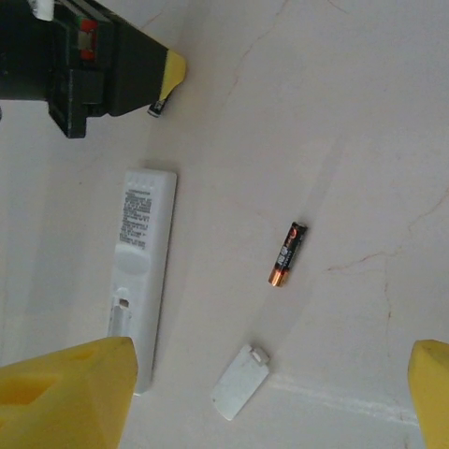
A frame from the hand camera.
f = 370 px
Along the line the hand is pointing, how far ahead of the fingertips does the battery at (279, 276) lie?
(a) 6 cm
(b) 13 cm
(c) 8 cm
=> b
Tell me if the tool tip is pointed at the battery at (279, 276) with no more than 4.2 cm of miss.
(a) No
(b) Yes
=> a
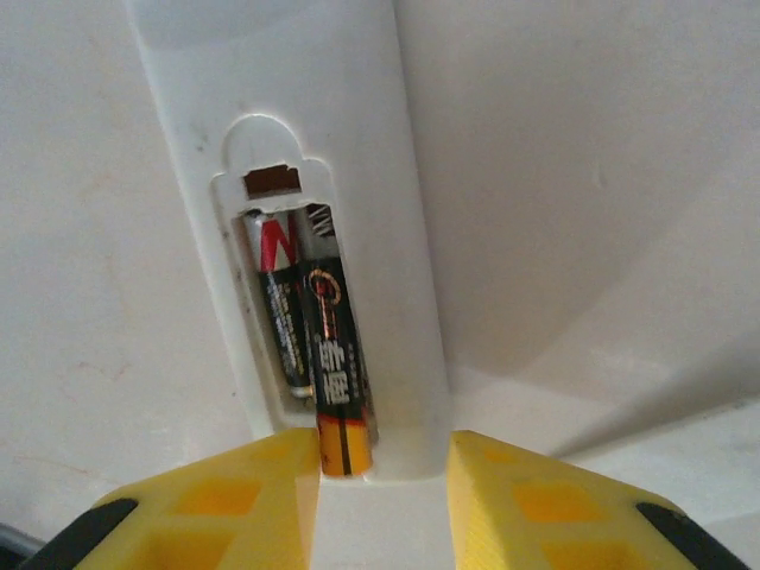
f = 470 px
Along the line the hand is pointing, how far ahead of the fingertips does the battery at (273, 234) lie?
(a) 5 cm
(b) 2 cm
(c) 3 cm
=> b
